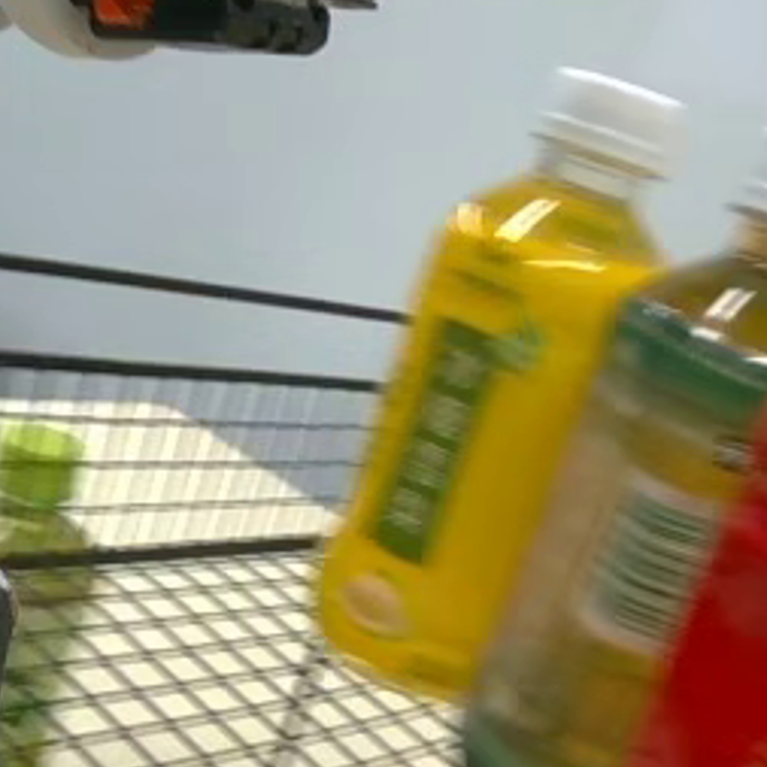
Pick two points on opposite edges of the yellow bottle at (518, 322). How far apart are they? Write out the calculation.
Real size ~ 14.2 cm
Edges: (363, 664), (626, 85)
Apparent size = sqrt((626 - 363)**2 + (664 - 85)**2) = 636 px
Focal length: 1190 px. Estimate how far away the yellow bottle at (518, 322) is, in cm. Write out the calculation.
Distance from the camera = focal length * real size / apparent size = 1190 * 14.2 / 636 = 26.6 cm
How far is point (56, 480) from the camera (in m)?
0.348
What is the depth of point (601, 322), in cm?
25.2
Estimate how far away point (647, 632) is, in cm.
22.1
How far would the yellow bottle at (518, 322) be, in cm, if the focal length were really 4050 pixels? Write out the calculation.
Distance from the camera = focal length * real size / apparent size = 4050 * 14.2 / 636 = 90.4 cm
